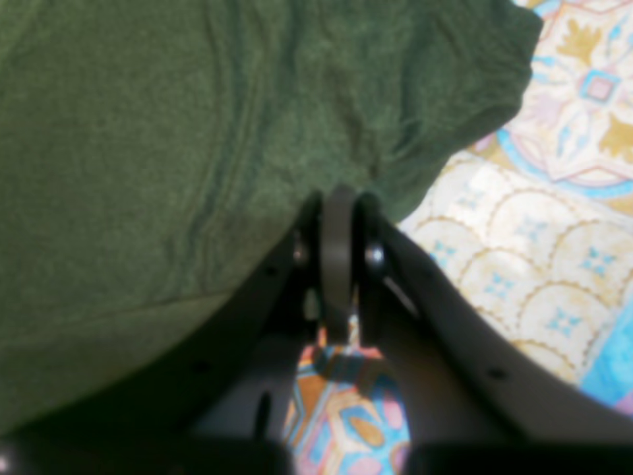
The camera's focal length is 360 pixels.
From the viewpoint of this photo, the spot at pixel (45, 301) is 23cm away.
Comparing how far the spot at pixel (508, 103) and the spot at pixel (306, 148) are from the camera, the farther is the spot at pixel (306, 148).
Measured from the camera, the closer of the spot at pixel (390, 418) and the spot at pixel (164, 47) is the spot at pixel (390, 418).
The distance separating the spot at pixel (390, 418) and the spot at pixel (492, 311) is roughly 7cm.
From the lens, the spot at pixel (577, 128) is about 14cm away.
